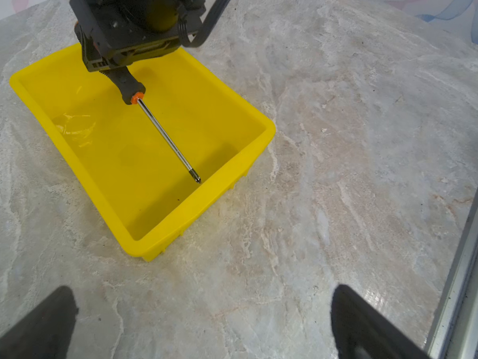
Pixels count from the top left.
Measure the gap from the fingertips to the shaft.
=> around 8.3 inches
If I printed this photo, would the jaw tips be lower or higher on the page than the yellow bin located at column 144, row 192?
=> lower
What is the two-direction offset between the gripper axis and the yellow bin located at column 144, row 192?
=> 2.5 inches left and 3.7 inches down
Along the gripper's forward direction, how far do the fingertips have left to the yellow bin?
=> around 7.3 inches
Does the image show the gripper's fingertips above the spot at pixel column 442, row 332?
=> yes
